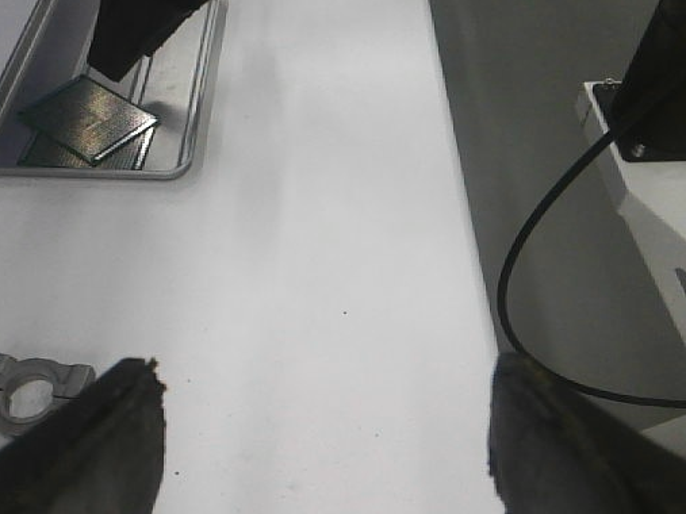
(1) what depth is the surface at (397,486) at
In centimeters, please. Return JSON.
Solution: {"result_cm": 31.9}
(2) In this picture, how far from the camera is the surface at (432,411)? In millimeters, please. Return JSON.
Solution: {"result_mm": 343}
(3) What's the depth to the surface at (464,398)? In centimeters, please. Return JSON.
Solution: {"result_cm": 34.8}
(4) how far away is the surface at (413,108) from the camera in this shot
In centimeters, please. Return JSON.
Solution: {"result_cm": 49.0}
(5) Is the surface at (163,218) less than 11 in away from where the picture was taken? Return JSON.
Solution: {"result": false}
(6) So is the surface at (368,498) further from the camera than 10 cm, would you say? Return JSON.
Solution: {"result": true}
